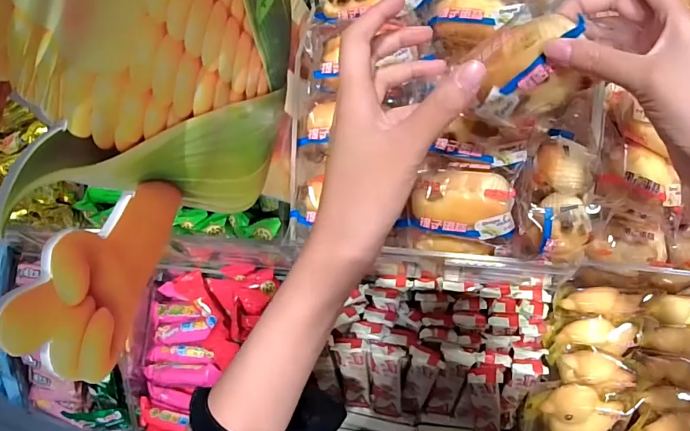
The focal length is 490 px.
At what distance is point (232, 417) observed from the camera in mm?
253

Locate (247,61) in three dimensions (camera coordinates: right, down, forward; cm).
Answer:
(-6.3, -9.7, 29.1)

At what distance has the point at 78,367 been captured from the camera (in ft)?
0.514

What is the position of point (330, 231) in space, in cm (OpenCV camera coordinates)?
(-0.7, 0.8, 23.6)

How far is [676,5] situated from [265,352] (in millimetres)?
278

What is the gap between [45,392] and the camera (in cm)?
58.2

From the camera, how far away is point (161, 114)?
206 millimetres

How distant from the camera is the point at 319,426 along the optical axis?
30.3 centimetres

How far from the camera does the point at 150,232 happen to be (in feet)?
0.678

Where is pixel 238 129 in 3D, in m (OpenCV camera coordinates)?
(-0.066, -0.054, 0.292)

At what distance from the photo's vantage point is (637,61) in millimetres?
188

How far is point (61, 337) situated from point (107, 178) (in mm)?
62

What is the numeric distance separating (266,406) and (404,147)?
15.7cm

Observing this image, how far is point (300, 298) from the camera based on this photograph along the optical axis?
240 mm

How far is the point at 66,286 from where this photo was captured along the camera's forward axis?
5.89 inches
